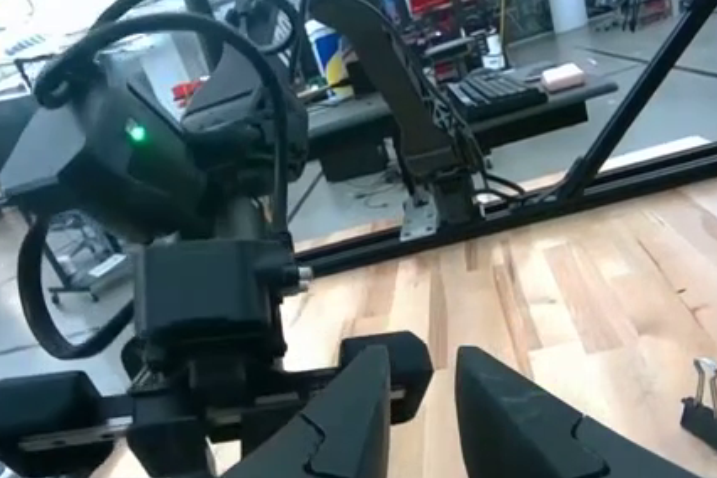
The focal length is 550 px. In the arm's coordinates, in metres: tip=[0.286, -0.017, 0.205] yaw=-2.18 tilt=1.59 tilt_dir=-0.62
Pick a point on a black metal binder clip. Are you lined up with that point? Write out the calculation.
Black metal binder clip: pixel (707, 423)
Where the gripper would land if it went straight down: below the picture
Offset right in the picture ≈ 0.147 m
Offset up in the picture ≈ 0.178 m
Picture right, in the arm's axes = (cos(yaw), sin(yaw)) = (cos(-2.18), sin(-2.18)) = (-0.572, -0.820)
Picture up, in the arm's axes = (-sin(yaw), cos(yaw)) = (0.820, -0.572)
Move = offset right × picture right + offset up × picture up = 0.147 × (-0.572, -0.820) + 0.178 × (0.820, -0.572) = (0.062, -0.222) m
New position = tip + move = (0.286, -0.017) + (0.062, -0.222) = (0.348, -0.239) m
Distance to move = √(0.062² + (-0.222)²) = 0.230 m
Lined up (within 0.02 m)? 0.230 ≥ 0.02, so no
